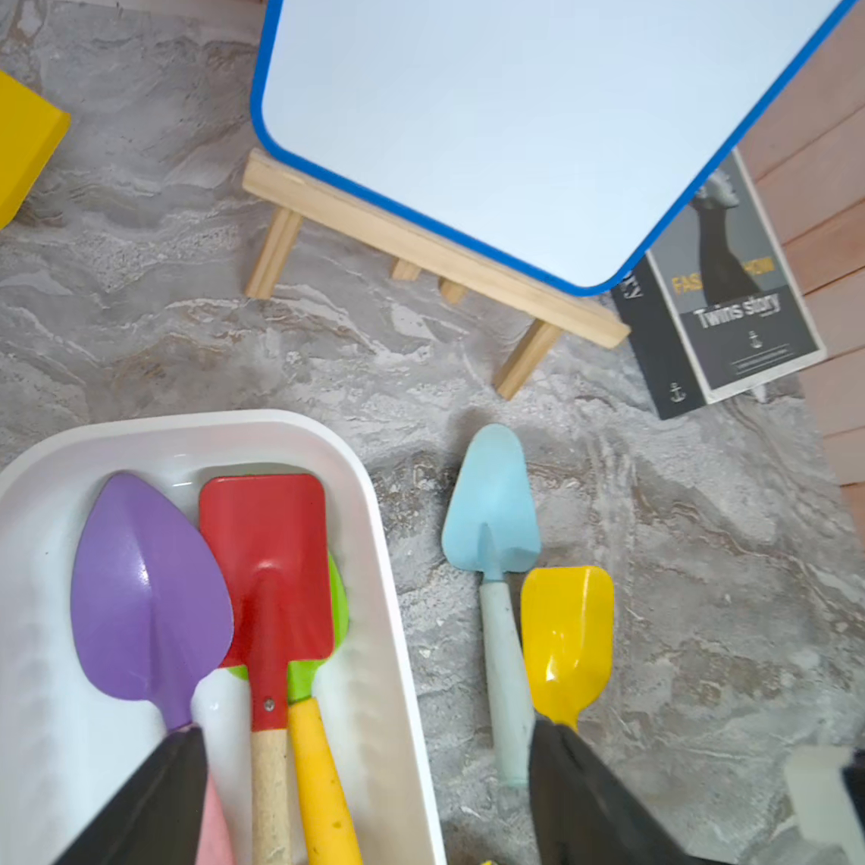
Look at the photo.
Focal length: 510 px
<question>Scanning the picture left to right like English text, which would you reach first, the light blue shovel near (489,533) or the red shovel near (261,514)?</question>
<answer>the red shovel</answer>
<question>If a visual-servo error is the red shovel near (261,514)'s pixel position minus the light blue shovel near (489,533)'s, does the x part of that error point right or left?</question>
<answer>left</answer>
